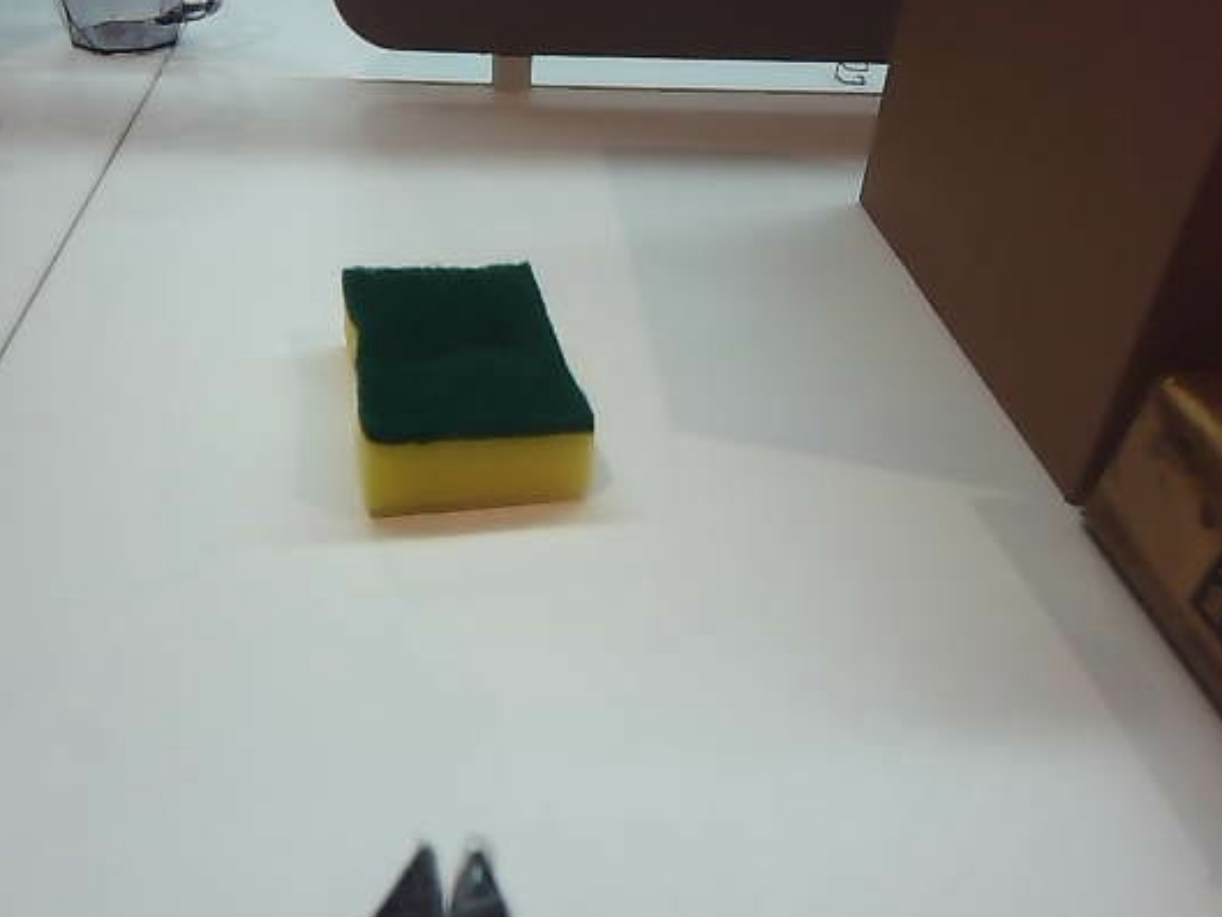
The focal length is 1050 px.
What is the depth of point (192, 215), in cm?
46.3
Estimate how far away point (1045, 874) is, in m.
0.234
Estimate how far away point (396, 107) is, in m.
0.582
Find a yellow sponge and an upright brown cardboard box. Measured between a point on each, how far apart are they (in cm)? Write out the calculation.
Yellow sponge: at (467, 389), depth: about 32.1 cm
Upright brown cardboard box: at (1075, 172), depth: about 33.1 cm
Difference in the image plane: about 20.2 cm
Depth difference = 33.1 - 32.1 = 1.0 cm
Distance = sqrt(difference in the image plane^2 + depth difference^2) = sqrt(20.2^2 + 1.0^2) = 20.2 cm
